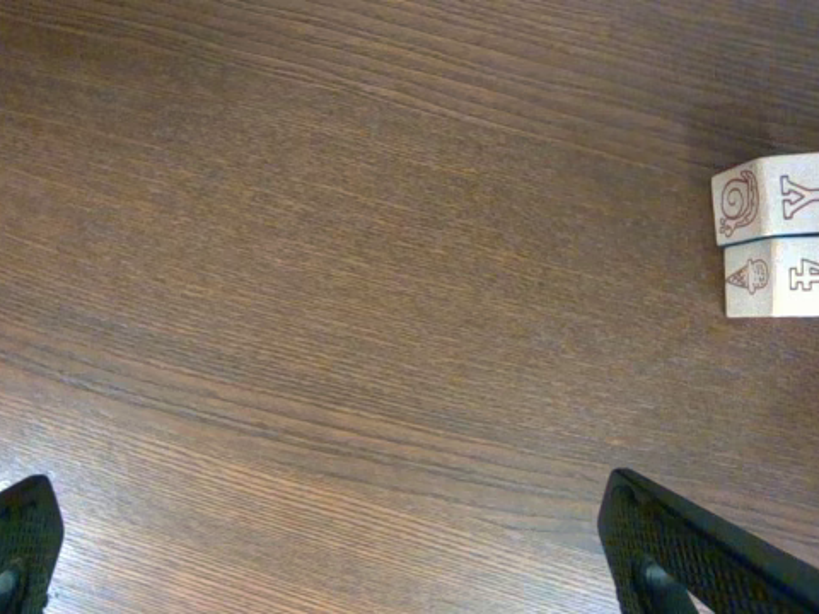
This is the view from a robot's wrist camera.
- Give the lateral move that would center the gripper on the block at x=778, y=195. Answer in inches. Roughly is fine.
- 7 inches to the right
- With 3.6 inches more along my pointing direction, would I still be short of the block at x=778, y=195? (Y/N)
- Y
